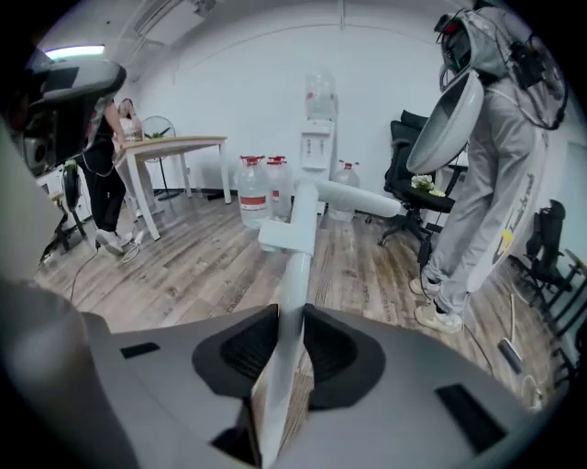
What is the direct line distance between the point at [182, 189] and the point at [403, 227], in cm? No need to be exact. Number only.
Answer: 330
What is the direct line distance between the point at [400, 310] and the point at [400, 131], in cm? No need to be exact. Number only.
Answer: 138
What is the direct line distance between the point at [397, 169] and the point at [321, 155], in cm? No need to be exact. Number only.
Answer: 66
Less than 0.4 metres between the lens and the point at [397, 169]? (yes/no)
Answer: no
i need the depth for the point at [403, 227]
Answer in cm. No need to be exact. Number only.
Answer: 99
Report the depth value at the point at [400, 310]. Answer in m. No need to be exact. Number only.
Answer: 0.49
